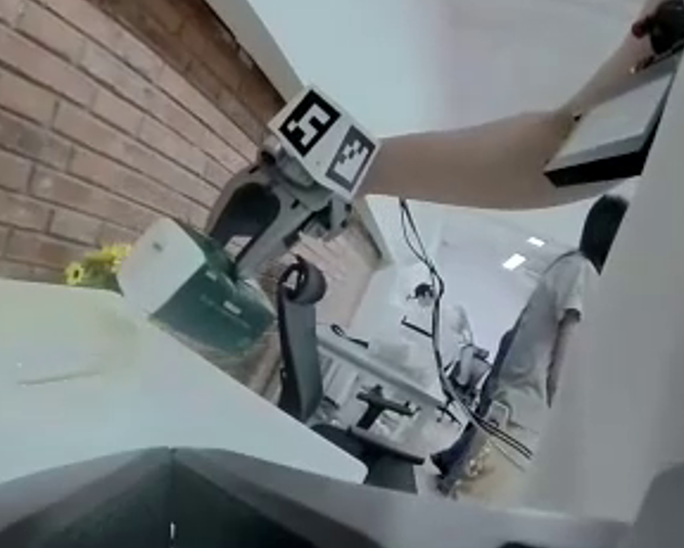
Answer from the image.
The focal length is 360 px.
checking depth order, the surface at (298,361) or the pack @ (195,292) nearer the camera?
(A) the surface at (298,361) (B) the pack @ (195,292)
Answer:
(B) the pack @ (195,292)
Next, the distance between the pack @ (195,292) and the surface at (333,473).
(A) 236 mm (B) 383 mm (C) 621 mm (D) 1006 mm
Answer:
(B) 383 mm
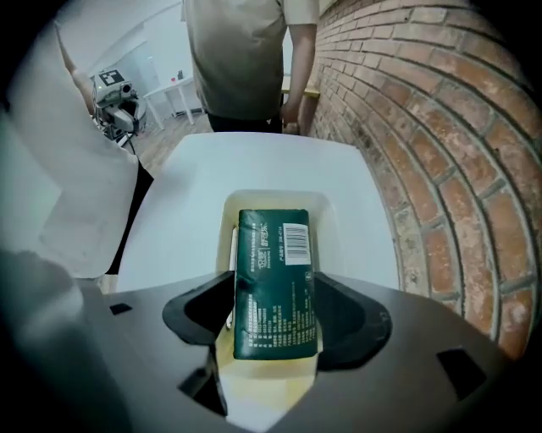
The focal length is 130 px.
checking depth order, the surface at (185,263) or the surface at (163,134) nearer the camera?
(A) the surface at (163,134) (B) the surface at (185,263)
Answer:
(B) the surface at (185,263)
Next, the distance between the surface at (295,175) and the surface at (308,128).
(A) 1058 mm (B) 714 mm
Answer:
(A) 1058 mm
